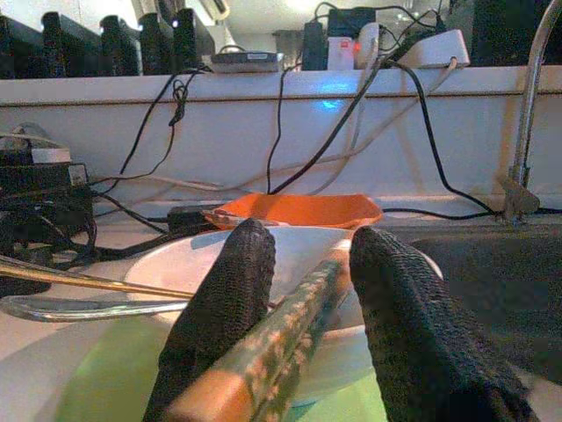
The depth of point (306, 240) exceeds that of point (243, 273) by 19.2cm.
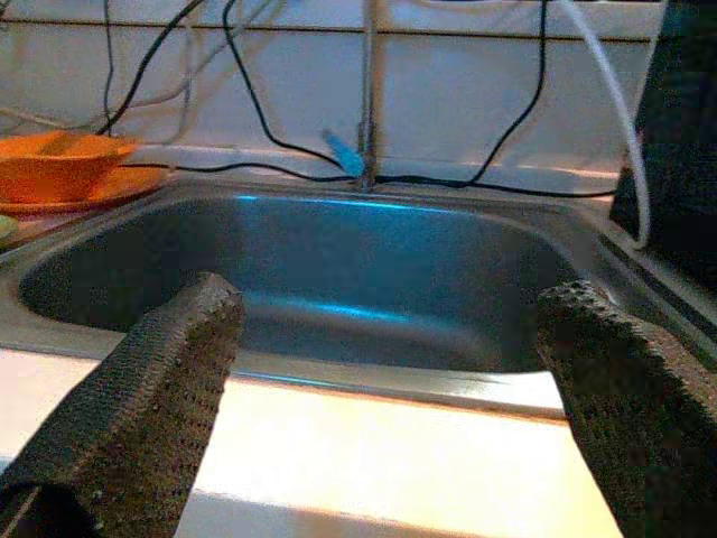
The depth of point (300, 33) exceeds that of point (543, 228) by 7.7cm.
